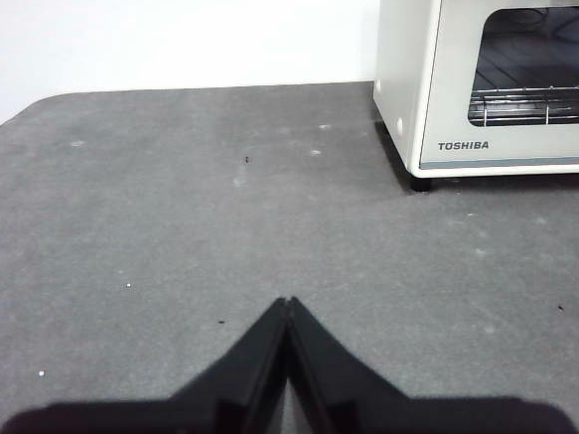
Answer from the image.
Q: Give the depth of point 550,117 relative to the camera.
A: 37 cm from the camera.
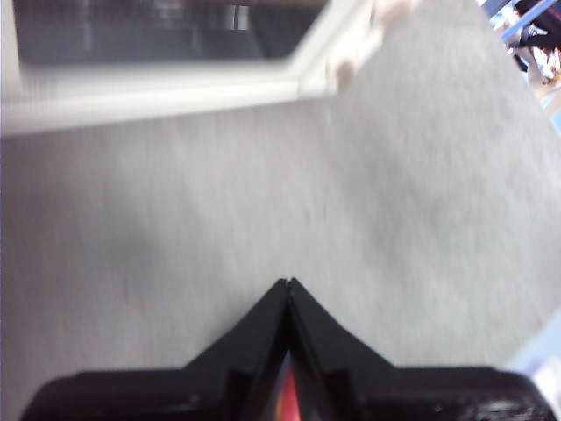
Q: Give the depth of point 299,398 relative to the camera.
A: 11 cm from the camera.
